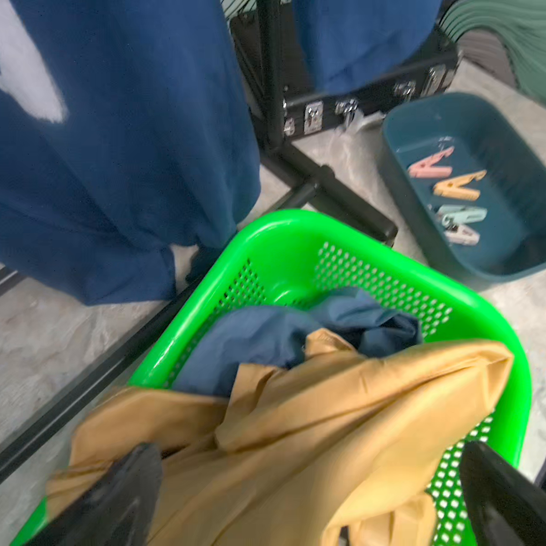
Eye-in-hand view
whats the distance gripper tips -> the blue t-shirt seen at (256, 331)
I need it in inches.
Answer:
6.0
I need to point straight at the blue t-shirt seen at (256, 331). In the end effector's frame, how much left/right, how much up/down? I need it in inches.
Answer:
left by 1.6; down by 2.2
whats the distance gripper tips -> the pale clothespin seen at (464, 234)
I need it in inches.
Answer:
14.5
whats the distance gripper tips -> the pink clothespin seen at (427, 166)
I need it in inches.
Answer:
16.7
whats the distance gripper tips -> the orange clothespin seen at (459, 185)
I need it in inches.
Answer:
16.9
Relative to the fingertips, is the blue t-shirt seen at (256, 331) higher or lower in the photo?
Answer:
higher
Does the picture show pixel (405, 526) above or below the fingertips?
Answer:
below
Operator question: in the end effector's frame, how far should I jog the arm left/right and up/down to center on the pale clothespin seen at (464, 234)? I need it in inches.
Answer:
right by 7.8; down by 1.6
